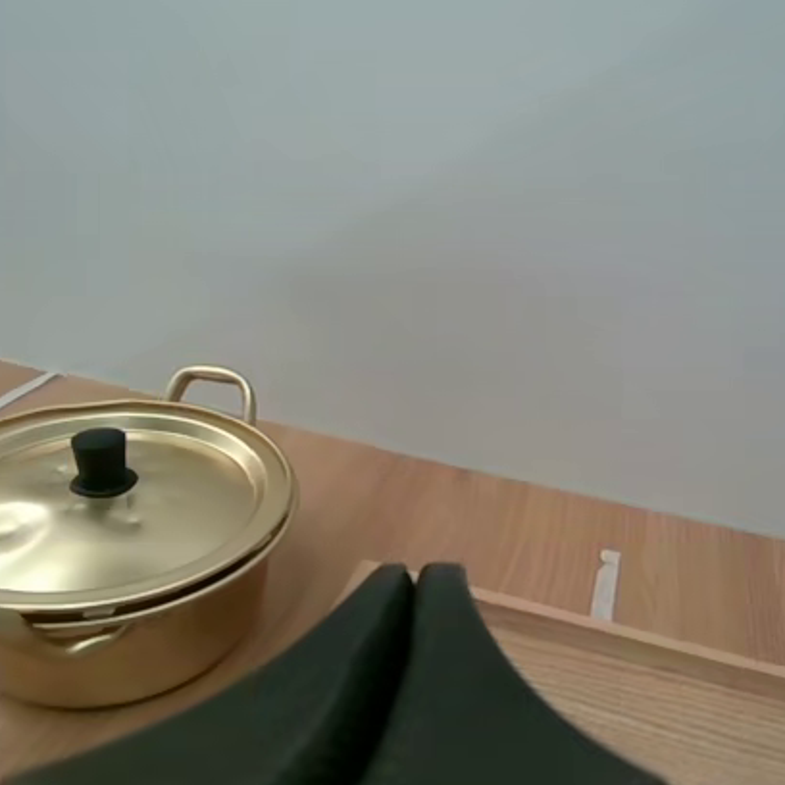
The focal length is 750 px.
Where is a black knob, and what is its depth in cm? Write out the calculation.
Pixel: (99, 447)
Edge pixels: (103, 428), (103, 497)
Size in pixels = 497 - 428 = 69 px
True size ~ 3.1 cm
Distance from the camera = focal length * true size / size in pixels = 750 * 3.1 / 69 = 33.7 cm
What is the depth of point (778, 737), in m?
0.343
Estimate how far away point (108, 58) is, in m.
0.467
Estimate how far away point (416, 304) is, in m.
0.492
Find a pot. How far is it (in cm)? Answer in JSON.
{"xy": [89, 541], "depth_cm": 30.7}
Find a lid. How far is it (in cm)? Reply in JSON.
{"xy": [106, 505], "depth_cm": 32.6}
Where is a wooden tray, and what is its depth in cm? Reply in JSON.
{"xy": [770, 755], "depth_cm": 33.3}
